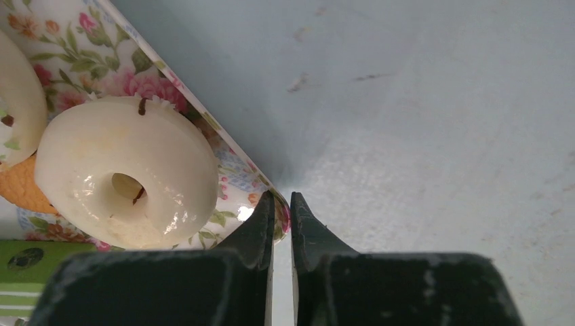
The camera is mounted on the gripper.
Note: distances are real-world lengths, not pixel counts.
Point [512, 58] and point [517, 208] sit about 9.5cm from each other.
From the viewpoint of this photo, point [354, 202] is 16.5cm away.
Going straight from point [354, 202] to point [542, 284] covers 17.1cm.
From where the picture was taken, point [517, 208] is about 17.2cm away.
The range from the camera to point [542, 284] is 21.3cm.
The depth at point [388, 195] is 16.3cm.
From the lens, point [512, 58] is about 12.5cm away.
